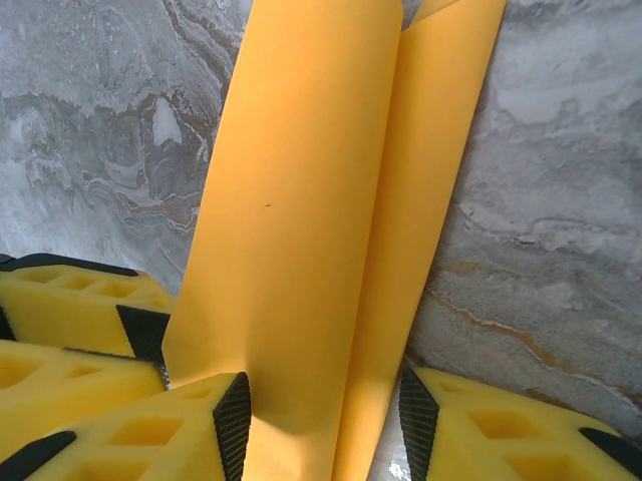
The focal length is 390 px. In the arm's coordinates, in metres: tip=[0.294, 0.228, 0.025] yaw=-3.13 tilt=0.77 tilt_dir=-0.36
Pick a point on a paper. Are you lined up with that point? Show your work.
Paper: at (268, 301)
Where the gripper would land if it went straight down: (326, 389)
Offset right in the picture ≈ -0.012 m
Offset up in the picture ≈ 0.021 m
Picture right, in the arm's axes = (cos(yaw), sin(yaw)) = (cos(-3.13), sin(-3.13)) = (-1.000, -0.012)
Picture up, in the arm's axes = (-sin(yaw), cos(yaw)) = (0.012, -1.000)
Move = offset right × picture right + offset up × picture up = -0.012 × (-1.000, -0.012) + 0.021 × (0.012, -1.000) = (0.012, -0.021) m
Goal = tip + move = (0.294, 0.228) + (0.012, -0.021) = (0.306, 0.207) m
Length of the move = √(0.012² + (-0.021)²) = 0.024 m
Lined up (within 0.02 m)? 0.024 ≥ 0.02, so no
